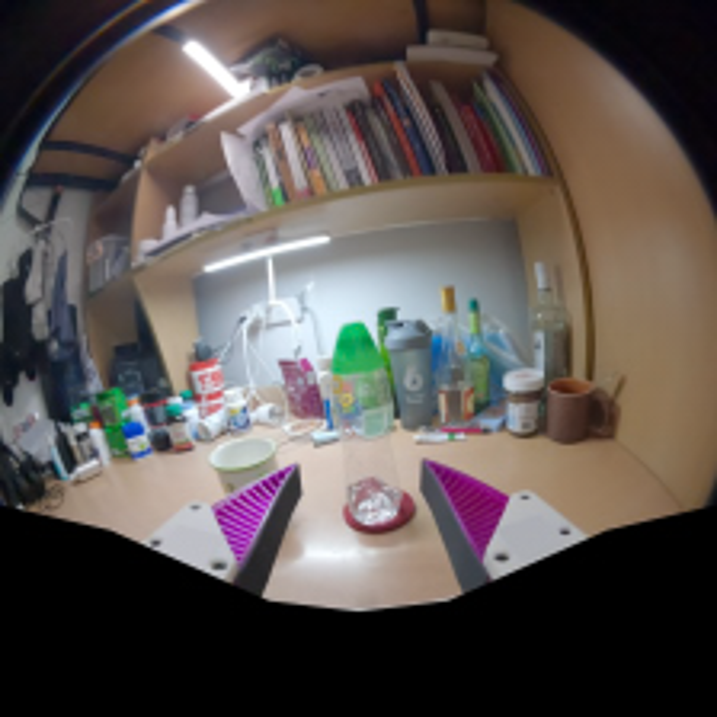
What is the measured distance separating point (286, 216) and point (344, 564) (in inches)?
21.06

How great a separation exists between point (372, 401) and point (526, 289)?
70.0 centimetres

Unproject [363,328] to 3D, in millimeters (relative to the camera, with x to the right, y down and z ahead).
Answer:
(4, -29, 275)

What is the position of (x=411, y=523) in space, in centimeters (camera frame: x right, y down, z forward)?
(6.2, 19.6, 28.5)

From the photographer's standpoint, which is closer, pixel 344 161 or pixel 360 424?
pixel 360 424

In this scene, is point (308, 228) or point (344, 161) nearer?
point (344, 161)

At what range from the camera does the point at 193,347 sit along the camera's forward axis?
0.748m

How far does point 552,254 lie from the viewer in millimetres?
460

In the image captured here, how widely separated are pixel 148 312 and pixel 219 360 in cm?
25.6

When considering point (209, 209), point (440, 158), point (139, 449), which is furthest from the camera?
point (209, 209)

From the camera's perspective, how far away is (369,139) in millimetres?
422

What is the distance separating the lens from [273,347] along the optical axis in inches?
34.43

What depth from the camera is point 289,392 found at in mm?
707

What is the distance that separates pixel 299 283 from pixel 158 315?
44.2 centimetres

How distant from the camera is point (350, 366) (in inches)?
10.57

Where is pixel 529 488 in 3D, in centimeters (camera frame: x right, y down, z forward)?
(22.6, 17.3, 28.8)

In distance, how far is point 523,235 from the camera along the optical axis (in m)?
0.584

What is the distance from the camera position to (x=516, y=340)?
53.3 cm

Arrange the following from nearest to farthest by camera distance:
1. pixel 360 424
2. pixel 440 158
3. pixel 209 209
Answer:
pixel 360 424, pixel 440 158, pixel 209 209

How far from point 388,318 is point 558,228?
0.424m

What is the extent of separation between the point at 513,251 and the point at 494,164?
0.353 m

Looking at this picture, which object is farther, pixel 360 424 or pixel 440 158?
pixel 440 158

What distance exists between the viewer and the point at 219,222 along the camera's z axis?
1.311 feet
